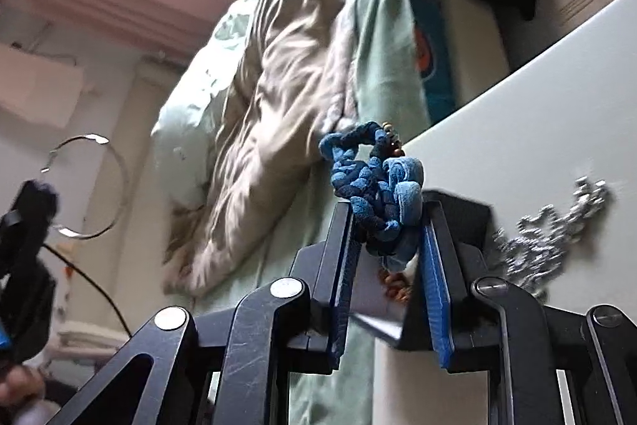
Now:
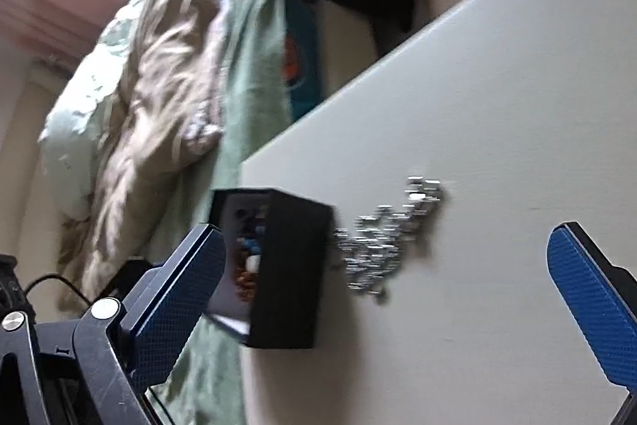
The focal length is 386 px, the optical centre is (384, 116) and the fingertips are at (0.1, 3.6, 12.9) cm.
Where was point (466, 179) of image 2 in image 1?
[633, 181]
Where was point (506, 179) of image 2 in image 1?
out of view
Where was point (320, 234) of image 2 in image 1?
[478, 234]
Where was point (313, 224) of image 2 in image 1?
[472, 224]
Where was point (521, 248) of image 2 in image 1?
out of view
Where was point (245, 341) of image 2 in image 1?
[394, 342]
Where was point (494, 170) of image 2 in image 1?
out of view
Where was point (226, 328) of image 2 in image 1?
[367, 326]
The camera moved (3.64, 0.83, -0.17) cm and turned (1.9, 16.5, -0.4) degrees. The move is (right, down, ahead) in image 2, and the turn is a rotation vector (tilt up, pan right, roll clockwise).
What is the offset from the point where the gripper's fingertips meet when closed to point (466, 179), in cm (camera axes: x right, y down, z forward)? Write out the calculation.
In image 1: (633, 181)
Lens distortion: too large to triangulate
Depth by eye ≈ 21.6 cm
Right of the camera = (x - centre x) * depth / focal length = (466 - 384) * 21.6 / 386 = 4.6 cm
Down from the camera = (y - centre y) * depth / focal length = (179 - 116) * 21.6 / 386 = 3.5 cm
Offset = (right, down, depth) - fingertips = (4.6, 3.5, 21.6) - (0.1, 3.6, 12.9) = (4.5, -0.1, 8.7) cm
Between the fingers? no
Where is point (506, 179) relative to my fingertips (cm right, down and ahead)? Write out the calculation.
In image 1: out of view, so can't triangulate
Depth by eye ≈ 19.8 cm
Right of the camera ≈ 6.5 cm
Down from the camera ≈ 3.4 cm
Offset = (right, down, depth) - fingertips = (6.5, 3.4, 19.8) - (0.1, 3.6, 12.9) = (6.4, -0.2, 6.9) cm
Between the fingers? no
